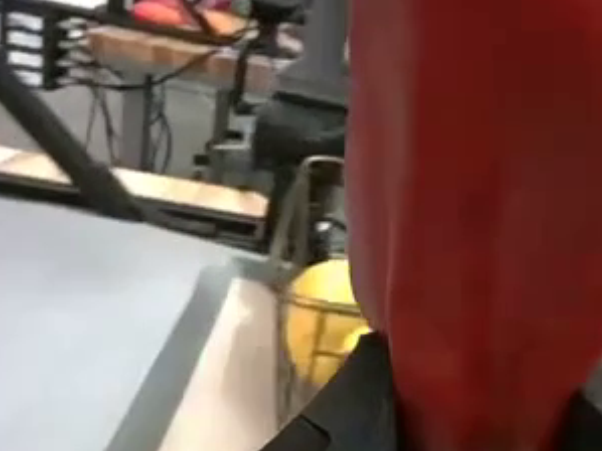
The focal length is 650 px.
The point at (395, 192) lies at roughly 78 mm from the camera.
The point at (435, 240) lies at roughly 75 mm from the camera.
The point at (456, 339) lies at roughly 78 mm from the camera.
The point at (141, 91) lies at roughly 1564 mm from the camera.
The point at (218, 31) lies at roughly 1665 mm from the camera.
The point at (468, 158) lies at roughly 70 mm from the camera.
